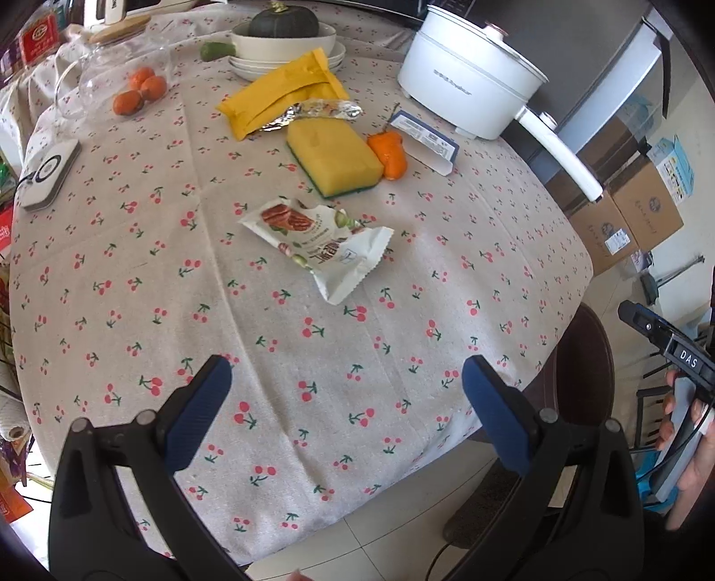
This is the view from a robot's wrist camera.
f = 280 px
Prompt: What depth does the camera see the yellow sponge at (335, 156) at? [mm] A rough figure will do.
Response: 225 mm

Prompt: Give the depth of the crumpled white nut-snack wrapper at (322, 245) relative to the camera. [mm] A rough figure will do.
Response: 213 mm

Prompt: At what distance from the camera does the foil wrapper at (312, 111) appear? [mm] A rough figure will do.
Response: 236 mm

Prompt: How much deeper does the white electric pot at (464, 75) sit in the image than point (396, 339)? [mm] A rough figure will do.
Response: 84 mm

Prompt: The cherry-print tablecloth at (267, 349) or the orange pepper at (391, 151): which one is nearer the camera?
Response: The cherry-print tablecloth

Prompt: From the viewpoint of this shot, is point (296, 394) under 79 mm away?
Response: No

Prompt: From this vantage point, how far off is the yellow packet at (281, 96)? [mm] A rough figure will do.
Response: 219 mm

